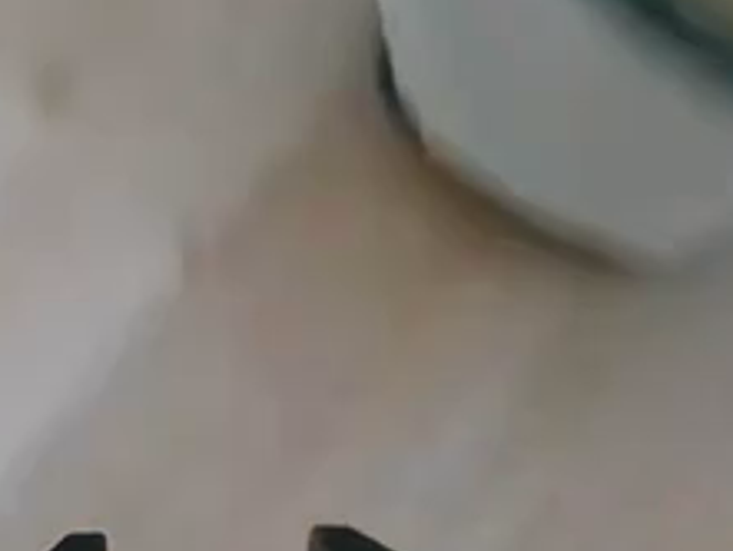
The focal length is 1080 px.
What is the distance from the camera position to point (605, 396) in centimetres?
26.4

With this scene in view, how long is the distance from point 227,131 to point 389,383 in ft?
0.23

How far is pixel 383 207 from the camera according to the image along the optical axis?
0.863ft

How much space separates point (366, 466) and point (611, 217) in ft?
0.25

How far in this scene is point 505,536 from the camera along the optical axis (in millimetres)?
247

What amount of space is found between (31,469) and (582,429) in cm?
12.5

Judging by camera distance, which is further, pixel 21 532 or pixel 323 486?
pixel 323 486

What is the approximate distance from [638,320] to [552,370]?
2.5 cm

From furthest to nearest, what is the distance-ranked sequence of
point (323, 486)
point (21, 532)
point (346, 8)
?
1. point (346, 8)
2. point (323, 486)
3. point (21, 532)

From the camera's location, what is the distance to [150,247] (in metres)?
0.24

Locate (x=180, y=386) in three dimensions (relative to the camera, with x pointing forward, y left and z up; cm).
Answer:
(23.7, 4.1, -2.5)

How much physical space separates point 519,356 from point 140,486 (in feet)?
0.30

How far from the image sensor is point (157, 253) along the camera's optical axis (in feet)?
0.80

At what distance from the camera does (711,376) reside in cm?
27.3

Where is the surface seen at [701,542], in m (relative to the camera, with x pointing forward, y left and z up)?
(0.259, -0.072, -0.060)

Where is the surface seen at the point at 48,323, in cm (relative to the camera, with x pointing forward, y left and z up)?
(23.3, 7.1, -1.0)

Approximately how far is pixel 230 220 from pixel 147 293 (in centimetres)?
2.6

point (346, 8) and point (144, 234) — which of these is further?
point (346, 8)

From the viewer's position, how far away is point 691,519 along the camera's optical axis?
260 millimetres

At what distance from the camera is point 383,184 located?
26.5 centimetres

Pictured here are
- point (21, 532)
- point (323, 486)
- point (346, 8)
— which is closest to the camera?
point (21, 532)

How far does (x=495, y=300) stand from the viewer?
0.26 metres
